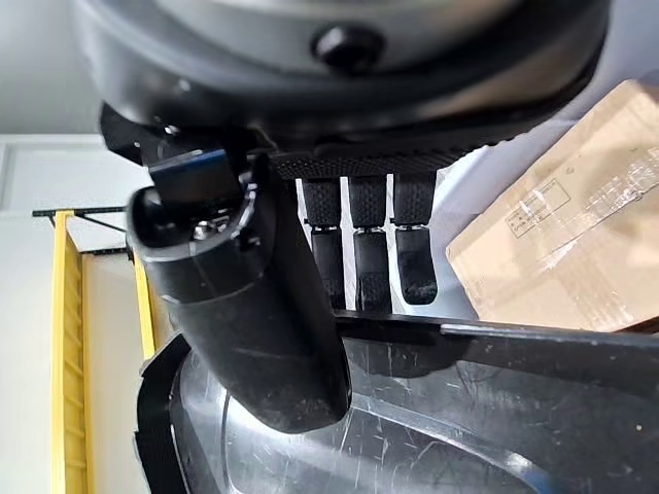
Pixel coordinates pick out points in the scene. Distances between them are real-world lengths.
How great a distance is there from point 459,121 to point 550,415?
0.325 ft

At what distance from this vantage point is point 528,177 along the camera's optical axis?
1.263 ft

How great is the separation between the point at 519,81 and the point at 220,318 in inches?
2.82

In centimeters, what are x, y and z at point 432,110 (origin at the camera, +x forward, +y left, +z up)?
(6.1, -2.1, 2.9)

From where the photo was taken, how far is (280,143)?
6.4 cm

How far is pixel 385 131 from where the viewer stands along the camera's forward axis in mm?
65

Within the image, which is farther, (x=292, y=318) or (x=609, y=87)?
(x=609, y=87)

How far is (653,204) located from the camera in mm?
285

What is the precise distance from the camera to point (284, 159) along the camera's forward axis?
0.08 meters

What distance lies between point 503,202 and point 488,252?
0.08m

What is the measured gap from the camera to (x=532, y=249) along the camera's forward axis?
0.40 meters

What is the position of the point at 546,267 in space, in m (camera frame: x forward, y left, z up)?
(0.385, -0.271, -0.012)

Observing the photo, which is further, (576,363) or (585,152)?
(585,152)

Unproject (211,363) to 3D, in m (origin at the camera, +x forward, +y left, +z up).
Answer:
(0.071, 0.027, -0.024)

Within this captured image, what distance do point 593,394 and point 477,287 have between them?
1.337ft

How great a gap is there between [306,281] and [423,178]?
0.262 ft

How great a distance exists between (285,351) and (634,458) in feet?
0.39

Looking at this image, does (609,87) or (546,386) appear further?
(609,87)

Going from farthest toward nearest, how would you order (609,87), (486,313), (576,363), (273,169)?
(486,313) > (609,87) > (576,363) > (273,169)

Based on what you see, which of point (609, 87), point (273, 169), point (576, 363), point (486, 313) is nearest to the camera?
point (273, 169)

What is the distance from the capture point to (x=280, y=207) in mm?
63

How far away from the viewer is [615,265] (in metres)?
0.32

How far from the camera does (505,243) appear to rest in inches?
16.87
